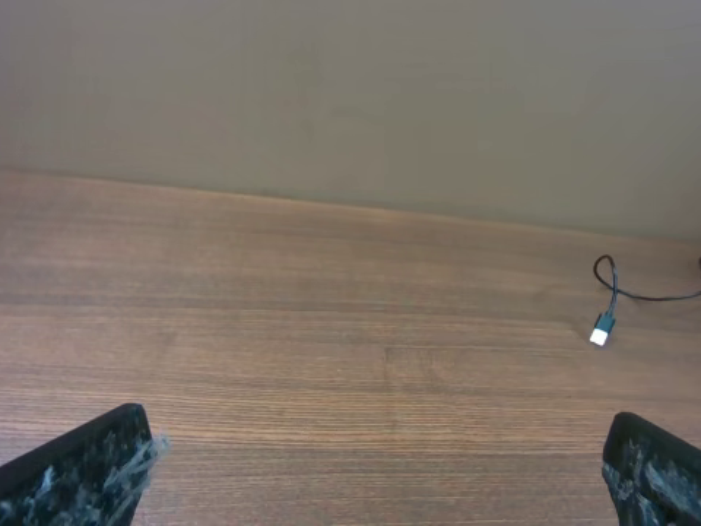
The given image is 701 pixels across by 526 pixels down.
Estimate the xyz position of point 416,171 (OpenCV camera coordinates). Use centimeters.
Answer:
(8.9, -12.1, 62.4)

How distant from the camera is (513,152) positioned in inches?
24.16

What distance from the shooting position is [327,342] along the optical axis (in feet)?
1.275

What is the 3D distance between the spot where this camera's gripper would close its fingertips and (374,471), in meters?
0.214

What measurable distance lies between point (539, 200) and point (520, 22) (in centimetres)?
23.5

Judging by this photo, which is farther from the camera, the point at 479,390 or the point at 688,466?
the point at 479,390

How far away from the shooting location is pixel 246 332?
0.386 m

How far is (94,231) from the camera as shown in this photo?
1.618 ft

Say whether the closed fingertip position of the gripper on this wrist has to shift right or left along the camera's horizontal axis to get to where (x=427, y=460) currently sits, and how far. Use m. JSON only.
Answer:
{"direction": "right", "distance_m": 0.043}

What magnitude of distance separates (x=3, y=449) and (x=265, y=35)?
45.1cm

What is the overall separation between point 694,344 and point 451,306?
250 mm

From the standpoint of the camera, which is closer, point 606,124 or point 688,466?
point 688,466

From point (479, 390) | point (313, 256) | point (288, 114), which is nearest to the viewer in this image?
point (479, 390)

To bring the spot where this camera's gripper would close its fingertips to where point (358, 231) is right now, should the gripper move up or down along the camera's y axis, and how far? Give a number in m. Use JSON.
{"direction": "up", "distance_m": 0.072}

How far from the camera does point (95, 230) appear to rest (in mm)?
496

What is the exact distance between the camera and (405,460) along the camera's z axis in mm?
296

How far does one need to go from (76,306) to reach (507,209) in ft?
1.722

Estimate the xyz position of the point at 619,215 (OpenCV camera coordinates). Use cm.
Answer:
(39.6, -7.0, 66.7)

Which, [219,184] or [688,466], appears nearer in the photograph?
[688,466]

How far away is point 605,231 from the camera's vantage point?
2.229 feet

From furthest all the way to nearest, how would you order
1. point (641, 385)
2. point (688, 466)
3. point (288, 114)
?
point (288, 114), point (641, 385), point (688, 466)

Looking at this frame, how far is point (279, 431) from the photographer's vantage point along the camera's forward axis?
30.7cm

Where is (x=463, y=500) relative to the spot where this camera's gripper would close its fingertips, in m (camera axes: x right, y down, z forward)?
(0.061, 0.107, 0.181)

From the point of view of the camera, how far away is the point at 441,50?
547 mm

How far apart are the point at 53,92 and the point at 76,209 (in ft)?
0.475

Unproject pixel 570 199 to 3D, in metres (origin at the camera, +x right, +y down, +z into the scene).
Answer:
(0.313, -0.090, 0.652)

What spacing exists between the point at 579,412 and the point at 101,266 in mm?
424
